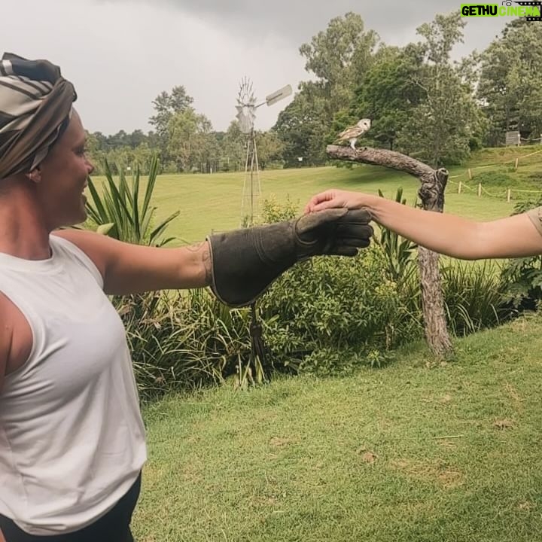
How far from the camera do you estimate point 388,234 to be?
4.06 meters

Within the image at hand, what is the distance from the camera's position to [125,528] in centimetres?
95

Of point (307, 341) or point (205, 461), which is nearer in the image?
point (205, 461)

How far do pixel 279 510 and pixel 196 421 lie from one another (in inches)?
38.6

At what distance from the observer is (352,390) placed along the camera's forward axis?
3.24m

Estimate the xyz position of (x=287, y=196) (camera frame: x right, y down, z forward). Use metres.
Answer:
(0.12, -0.51, 3.78)

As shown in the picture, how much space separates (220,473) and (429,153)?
11156 millimetres

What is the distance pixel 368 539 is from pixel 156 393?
180 cm

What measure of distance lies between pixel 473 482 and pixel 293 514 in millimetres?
751

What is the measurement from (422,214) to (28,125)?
962mm

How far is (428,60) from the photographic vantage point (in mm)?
11641

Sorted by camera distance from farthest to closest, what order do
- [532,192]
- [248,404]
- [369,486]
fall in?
[532,192], [248,404], [369,486]

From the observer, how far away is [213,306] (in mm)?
3623

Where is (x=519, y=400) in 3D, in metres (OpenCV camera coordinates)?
(1.34, 0.70, 2.99)

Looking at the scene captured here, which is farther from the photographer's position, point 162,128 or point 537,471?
point 162,128

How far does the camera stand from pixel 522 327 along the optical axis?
13.4 feet

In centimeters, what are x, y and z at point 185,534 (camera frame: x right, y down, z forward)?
(-32, 97, 204)

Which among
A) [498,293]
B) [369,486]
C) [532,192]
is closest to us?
[369,486]

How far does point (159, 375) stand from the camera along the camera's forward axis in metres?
3.40

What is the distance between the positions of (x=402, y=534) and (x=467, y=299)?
270 centimetres

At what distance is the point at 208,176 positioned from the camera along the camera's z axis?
14461 mm

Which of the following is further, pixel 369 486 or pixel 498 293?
pixel 498 293

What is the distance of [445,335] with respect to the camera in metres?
3.58
